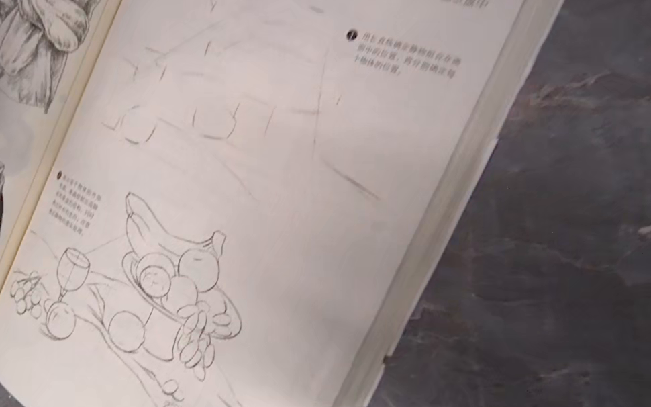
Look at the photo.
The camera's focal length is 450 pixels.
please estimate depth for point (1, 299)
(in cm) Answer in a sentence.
From the lens, point (1, 299) is about 20.0cm away.
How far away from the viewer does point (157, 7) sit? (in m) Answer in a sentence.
Point (157, 7) is at a depth of 0.214m.
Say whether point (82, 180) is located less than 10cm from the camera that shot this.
no
